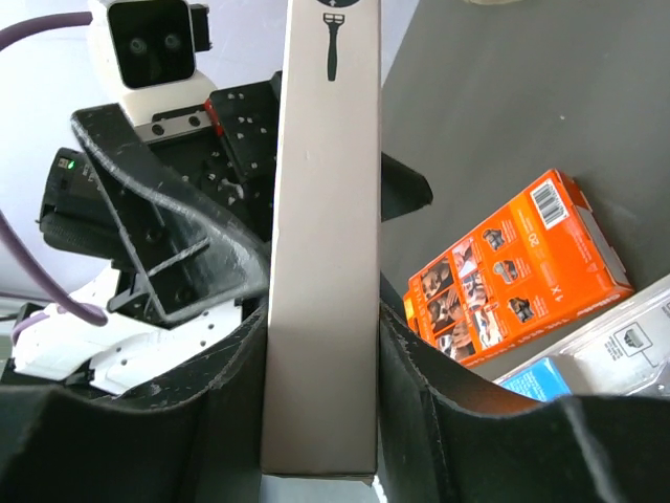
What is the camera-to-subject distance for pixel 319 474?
10.7cm

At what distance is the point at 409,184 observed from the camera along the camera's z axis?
18.0 cm

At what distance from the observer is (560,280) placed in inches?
10.72

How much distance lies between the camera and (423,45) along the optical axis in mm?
517

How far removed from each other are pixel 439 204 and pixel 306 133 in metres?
0.34

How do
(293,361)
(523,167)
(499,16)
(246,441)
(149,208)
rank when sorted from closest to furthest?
1. (246,441)
2. (293,361)
3. (149,208)
4. (523,167)
5. (499,16)

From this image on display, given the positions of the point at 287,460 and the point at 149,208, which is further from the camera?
the point at 149,208

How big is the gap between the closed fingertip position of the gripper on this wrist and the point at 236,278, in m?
0.03

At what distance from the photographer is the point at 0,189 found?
58.4cm

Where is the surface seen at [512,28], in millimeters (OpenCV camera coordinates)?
(169, -215, 387)

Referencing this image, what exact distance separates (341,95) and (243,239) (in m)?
0.06

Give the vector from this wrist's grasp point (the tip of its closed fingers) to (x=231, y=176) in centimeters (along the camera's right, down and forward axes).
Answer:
(-4.9, -6.0, 6.0)

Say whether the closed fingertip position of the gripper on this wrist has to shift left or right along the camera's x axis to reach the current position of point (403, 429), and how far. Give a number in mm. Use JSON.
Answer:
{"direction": "right", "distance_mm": 18}

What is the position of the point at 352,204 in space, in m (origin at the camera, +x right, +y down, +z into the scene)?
(0.005, -0.015, 0.121)

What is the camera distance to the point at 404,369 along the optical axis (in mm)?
87

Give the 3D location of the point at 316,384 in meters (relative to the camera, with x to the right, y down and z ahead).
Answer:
(-0.005, 0.036, 0.113)

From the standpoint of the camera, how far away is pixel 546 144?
0.33m

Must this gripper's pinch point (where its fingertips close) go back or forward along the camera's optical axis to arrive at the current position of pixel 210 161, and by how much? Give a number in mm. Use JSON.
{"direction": "forward", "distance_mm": 58}

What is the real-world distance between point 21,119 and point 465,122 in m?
0.57

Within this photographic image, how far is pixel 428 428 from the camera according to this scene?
6.2 centimetres

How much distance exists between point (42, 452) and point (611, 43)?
1.276 ft

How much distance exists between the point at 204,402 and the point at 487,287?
0.974ft

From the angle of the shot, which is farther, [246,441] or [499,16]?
[499,16]

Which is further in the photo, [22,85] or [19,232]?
[19,232]

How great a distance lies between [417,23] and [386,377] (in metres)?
0.56

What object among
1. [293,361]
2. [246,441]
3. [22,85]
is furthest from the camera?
[22,85]

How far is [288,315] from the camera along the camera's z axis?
0.378 feet
